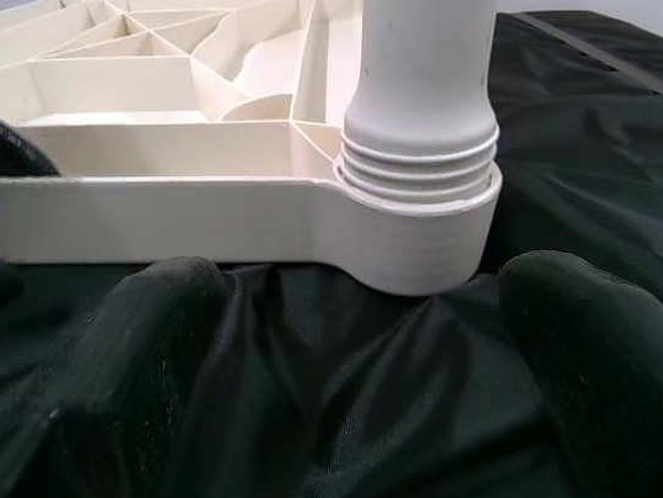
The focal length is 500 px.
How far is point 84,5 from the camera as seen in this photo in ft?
1.583

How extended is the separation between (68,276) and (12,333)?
0.028m

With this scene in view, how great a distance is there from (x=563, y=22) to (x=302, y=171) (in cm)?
50.0

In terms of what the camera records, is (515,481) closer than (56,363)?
No

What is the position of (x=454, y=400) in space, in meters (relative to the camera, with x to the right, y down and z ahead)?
(0.032, 0.039, 0.132)

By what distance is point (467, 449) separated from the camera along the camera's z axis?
4.76 inches

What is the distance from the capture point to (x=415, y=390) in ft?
0.446

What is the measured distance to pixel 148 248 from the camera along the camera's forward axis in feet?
0.590

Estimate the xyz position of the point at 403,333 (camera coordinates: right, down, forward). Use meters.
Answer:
(0.022, 0.026, 0.155)

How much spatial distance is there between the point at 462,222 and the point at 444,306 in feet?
0.093

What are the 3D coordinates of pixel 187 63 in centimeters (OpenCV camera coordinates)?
(-8.6, -11.1, 29.2)

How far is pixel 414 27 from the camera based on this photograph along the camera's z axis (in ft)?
0.411

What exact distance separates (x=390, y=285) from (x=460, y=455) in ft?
0.201

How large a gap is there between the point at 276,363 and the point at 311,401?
0.057 ft

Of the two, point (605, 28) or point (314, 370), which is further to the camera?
point (605, 28)

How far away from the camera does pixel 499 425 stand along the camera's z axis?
12.5 centimetres

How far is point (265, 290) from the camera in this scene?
176 millimetres

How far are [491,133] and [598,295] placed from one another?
0.082m

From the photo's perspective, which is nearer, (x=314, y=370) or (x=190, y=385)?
(x=190, y=385)

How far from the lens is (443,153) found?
0.141m

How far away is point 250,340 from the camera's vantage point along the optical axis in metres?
0.155

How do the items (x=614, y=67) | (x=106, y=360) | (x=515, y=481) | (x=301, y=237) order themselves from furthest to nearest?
(x=614, y=67), (x=301, y=237), (x=515, y=481), (x=106, y=360)

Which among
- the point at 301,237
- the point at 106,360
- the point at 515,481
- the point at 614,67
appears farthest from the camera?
the point at 614,67
